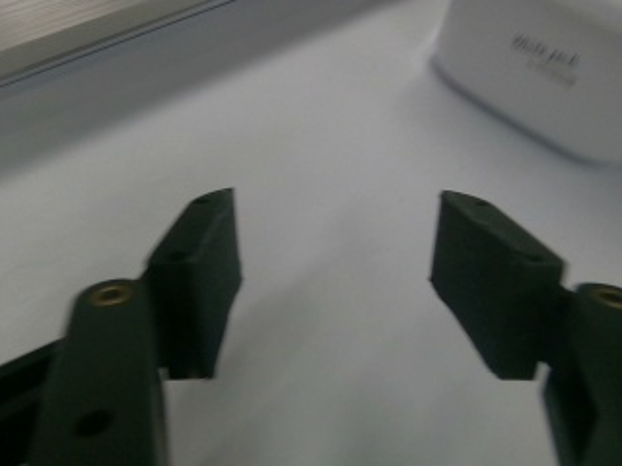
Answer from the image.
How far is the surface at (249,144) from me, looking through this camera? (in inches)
approx. 6.7 in
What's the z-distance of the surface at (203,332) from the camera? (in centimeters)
approx. 7.8 cm
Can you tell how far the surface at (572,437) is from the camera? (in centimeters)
approx. 6.2 cm
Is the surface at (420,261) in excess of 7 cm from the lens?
yes
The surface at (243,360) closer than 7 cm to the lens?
no
